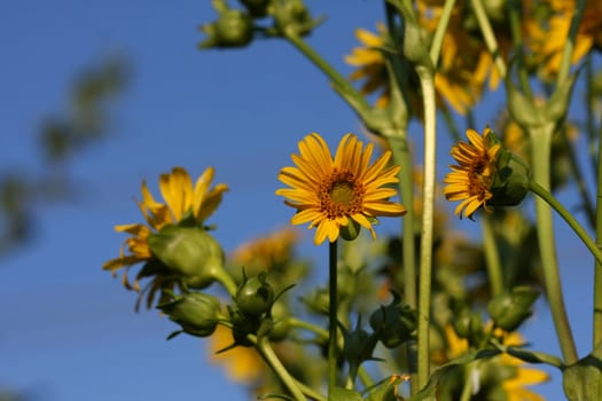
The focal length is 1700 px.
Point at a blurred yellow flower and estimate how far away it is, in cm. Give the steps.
Pixel: (162, 218)
Endpoints: (122, 278), (209, 167)
Apparent size = sqrt((209 - 122)^2 + (278 - 167)^2) = 141 px
Physical size ≈ 7.5 cm
Distance = focal length * physical size / apparent size = 1700 * 7.5 / 141 = 90.4 cm
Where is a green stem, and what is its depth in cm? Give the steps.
Pixel: (425, 223)
Endpoints: (423, 386), (428, 68)
Apparent size = sqrt((428 - 423)^2 + (386 - 68)^2) = 318 px
Physical size ≈ 14.7 cm
Distance = focal length * physical size / apparent size = 1700 * 14.7 / 318 = 78.6 cm
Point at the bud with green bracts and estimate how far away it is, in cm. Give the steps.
Pixel: (188, 254)
Endpoints: (151, 234), (221, 274)
Apparent size = sqrt((221 - 151)^2 + (274 - 234)^2) = 81 px
Physical size ≈ 4.2 cm
Distance = focal length * physical size / apparent size = 1700 * 4.2 / 81 = 88.1 cm
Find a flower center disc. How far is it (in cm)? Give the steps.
Pixel: (341, 195)
Endpoints: (329, 218), (352, 174)
Apparent size = sqrt((352 - 329)^2 + (218 - 174)^2) = 50 px
Physical size ≈ 2.1 cm
Distance = focal length * physical size / apparent size = 1700 * 2.1 / 50 = 71.4 cm
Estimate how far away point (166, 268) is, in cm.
90.1
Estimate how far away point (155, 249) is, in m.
0.884
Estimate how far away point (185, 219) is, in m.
0.898
